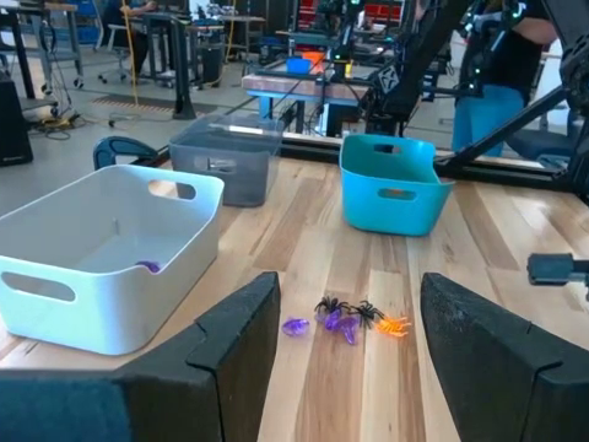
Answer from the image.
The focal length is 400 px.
Question: After spinning the image a full circle, would the white bin at <43, 269> lie right or left of centre?
(1) left
(2) right
Answer: (1) left

Question: Suppose a half-photo thumbnail must exclude the white bin at <43, 269>. Which half, left or right, should it show?
(1) right
(2) left
Answer: (1) right

